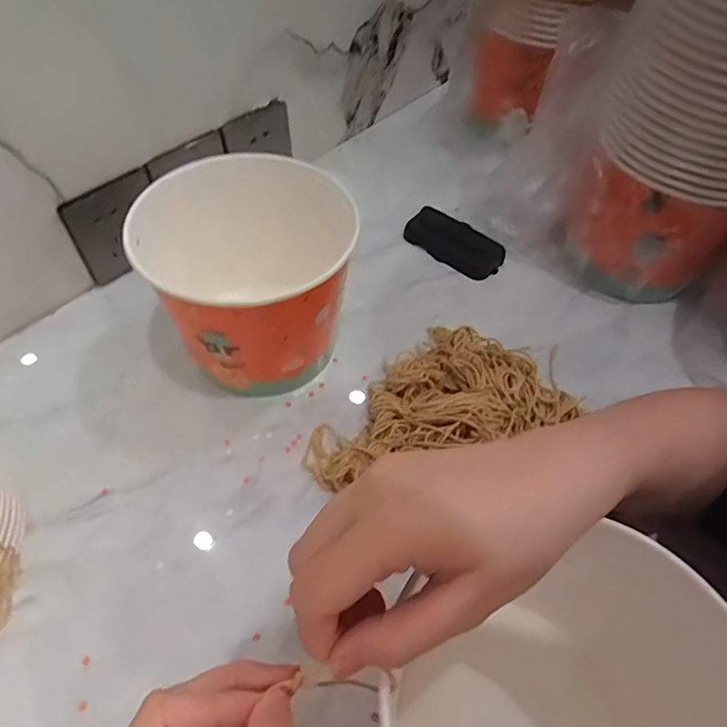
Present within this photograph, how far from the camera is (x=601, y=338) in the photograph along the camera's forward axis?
0.505 metres

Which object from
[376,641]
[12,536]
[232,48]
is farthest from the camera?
[232,48]

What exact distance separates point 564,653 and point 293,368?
0.274 meters

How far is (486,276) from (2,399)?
457 millimetres

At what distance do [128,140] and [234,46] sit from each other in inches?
5.43

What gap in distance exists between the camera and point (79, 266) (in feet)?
1.585

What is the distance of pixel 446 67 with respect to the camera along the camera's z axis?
77.3 centimetres

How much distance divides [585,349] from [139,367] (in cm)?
41.4

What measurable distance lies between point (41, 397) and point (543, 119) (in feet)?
1.839

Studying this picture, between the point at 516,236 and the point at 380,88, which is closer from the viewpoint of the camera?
the point at 516,236

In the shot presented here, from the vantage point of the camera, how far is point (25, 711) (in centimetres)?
31.3

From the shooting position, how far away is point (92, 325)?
488 millimetres

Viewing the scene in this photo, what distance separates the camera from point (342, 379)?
1.526 feet

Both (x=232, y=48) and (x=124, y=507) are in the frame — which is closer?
(x=124, y=507)

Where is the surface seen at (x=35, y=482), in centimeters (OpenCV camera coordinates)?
(-24.8, 9.0, 39.3)

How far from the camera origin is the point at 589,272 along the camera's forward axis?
1.785ft

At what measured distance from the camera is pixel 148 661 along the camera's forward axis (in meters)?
0.332

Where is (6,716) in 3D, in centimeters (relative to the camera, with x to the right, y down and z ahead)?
(-21.3, 21.1, 31.2)

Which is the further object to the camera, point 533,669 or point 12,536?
point 12,536

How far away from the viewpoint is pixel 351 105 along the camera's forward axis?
0.663 meters

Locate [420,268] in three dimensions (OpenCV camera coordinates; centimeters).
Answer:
(6.1, -10.3, 55.9)

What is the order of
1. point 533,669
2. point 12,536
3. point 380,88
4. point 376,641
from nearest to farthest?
point 376,641
point 533,669
point 12,536
point 380,88

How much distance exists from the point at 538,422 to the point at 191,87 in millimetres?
429
